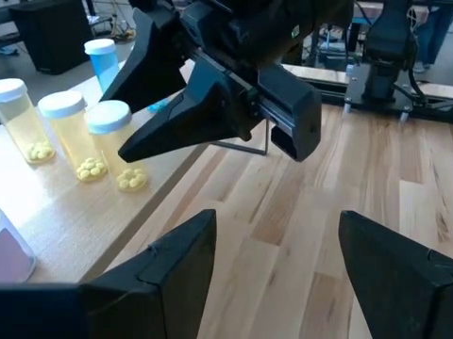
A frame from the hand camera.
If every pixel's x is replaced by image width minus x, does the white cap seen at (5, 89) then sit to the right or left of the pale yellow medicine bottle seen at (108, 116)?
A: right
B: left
A
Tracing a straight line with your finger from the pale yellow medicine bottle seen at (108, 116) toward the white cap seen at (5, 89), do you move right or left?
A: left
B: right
A
